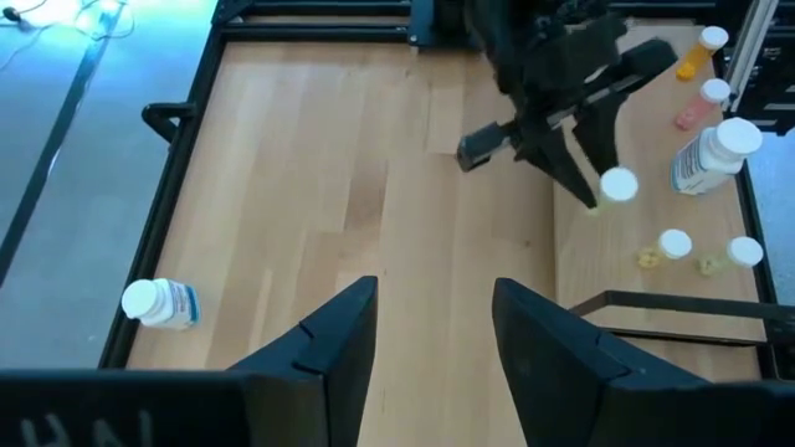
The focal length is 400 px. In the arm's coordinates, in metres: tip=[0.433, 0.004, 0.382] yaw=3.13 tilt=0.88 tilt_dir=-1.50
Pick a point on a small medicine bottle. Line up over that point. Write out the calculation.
Small medicine bottle: pixel (158, 299)
Where the gripper would land: (444, 420)
Error right in the picture ≈ -0.297 m
Error up in the picture ≈ 0.111 m
Picture right, in the arm's axes = (cos(yaw), sin(yaw)) = (cos(3.13), sin(3.13)) = (-1.000, 0.012)
Picture up, in the arm's axes = (-sin(yaw), cos(yaw)) = (-0.012, -1.000)
Move = error right × picture right + error up × picture up = -0.297 × (-1.000, 0.012) + 0.111 × (-0.012, -1.000) = (0.296, -0.115) m
New position = tip + move = (0.433, 0.004) + (0.296, -0.115) = (0.729, -0.111) m
Distance to move = √(0.296² + (-0.115)²) = 0.318 m
Lined up already (within 0.02 m)? 0.318 ≥ 0.02, so no
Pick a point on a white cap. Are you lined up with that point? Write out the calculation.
White cap: pixel (743, 248)
Where the gripper would land: (444, 420)
Error right in the picture ≈ 0.280 m
Error up in the picture ≈ 0.128 m
Picture right, in the arm's axes = (cos(yaw), sin(yaw)) = (cos(3.13), sin(3.13)) = (-1.000, 0.012)
Picture up, in the arm's axes = (-sin(yaw), cos(yaw)) = (-0.012, -1.000)
Move = error right × picture right + error up × picture up = 0.280 × (-1.000, 0.012) + 0.128 × (-0.012, -1.000) = (-0.282, -0.125) m
New position = tip + move = (0.433, 0.004) + (-0.282, -0.125) = (0.151, -0.121) m
Distance to move = √((-0.282)² + (-0.125)²) = 0.308 m
Lined up (within 0.02 m)? 0.308 ≥ 0.02, so no
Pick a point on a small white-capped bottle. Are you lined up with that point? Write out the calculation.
Small white-capped bottle: pixel (672, 247)
Where the gripper would land: (444, 420)
Error right in the picture ≈ 0.218 m
Error up in the picture ≈ 0.133 m
Picture right, in the arm's axes = (cos(yaw), sin(yaw)) = (cos(3.13), sin(3.13)) = (-1.000, 0.012)
Picture up, in the arm's axes = (-sin(yaw), cos(yaw)) = (-0.012, -1.000)
Move = error right × picture right + error up × picture up = 0.218 × (-1.000, 0.012) + 0.133 × (-0.012, -1.000) = (-0.220, -0.130) m
New position = tip + move = (0.433, 0.004) + (-0.220, -0.130) = (0.213, -0.126) m
Distance to move = √((-0.220)² + (-0.130)²) = 0.256 m
Lined up (within 0.02 m)? 0.256 ≥ 0.02, so no
